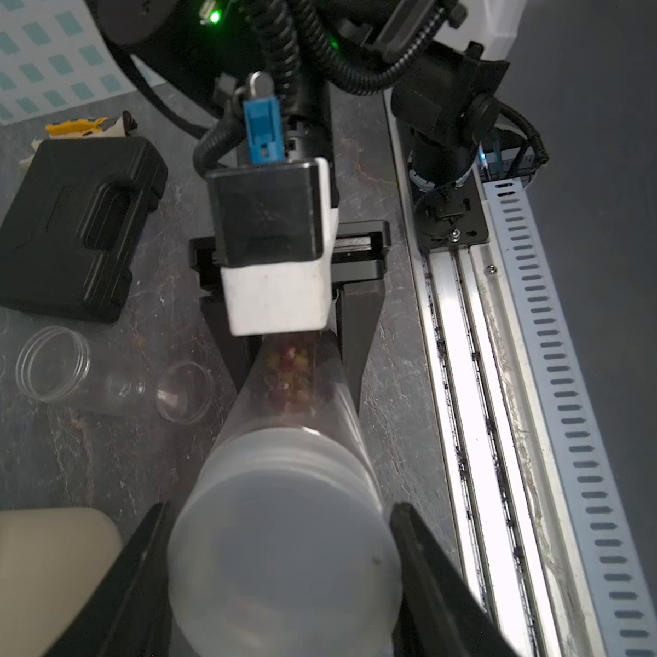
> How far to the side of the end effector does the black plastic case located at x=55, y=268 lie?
Left by 26.9 cm
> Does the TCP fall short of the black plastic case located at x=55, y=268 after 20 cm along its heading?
Yes
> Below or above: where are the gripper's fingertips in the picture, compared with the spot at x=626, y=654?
Above
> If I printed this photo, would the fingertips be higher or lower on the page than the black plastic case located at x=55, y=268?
Lower
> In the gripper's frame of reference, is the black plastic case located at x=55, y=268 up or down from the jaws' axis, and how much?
Down by 5.9 cm
